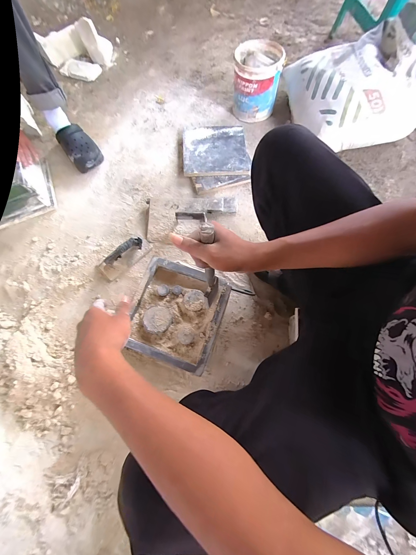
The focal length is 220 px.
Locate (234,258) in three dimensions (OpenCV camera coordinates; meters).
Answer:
(0.038, -0.027, 0.317)

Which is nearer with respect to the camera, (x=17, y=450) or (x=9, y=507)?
(x=9, y=507)

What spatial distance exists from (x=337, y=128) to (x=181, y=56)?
2.628 feet

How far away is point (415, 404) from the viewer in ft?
0.742

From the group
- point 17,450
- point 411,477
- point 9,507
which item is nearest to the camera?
point 411,477

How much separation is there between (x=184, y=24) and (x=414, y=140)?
3.865 feet

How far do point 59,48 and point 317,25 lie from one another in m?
1.289

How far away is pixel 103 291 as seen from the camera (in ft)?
2.317

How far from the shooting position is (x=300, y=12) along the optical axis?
1.152 m

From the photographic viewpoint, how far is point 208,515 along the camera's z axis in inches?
7.30

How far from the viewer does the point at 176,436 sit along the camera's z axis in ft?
0.700

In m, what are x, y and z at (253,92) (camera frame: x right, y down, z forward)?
(0.167, -0.682, 0.814)

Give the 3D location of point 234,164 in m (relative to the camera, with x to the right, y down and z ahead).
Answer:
(0.098, -0.423, 0.830)

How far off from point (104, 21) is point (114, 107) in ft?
2.158

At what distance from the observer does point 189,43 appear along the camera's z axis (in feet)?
3.372

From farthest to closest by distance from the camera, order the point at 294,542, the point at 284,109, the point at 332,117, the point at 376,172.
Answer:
the point at 284,109, the point at 376,172, the point at 332,117, the point at 294,542

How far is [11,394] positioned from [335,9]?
2.241m

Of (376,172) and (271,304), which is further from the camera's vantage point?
(376,172)

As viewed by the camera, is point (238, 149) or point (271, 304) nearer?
point (271, 304)

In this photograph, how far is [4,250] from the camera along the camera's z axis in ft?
2.531

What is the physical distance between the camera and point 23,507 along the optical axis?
1.617 ft

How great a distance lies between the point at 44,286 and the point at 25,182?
0.331 metres

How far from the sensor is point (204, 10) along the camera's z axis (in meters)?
1.106
